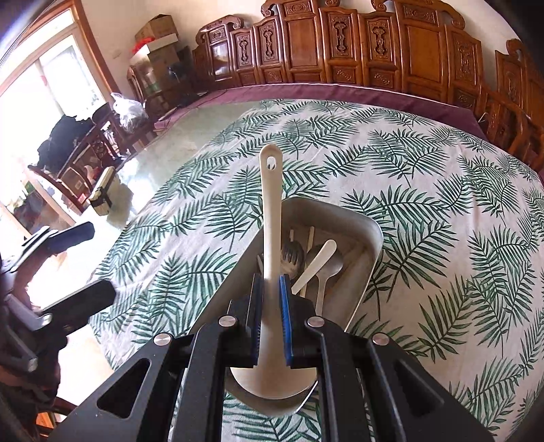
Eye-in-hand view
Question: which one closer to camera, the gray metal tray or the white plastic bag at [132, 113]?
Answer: the gray metal tray

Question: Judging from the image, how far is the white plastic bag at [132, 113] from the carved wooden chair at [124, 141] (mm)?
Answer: 350 mm

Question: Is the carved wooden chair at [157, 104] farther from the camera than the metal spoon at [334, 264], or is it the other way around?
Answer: the carved wooden chair

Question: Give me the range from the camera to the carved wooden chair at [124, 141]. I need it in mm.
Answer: 1203 mm

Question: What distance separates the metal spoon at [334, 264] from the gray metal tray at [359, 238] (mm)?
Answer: 43 mm

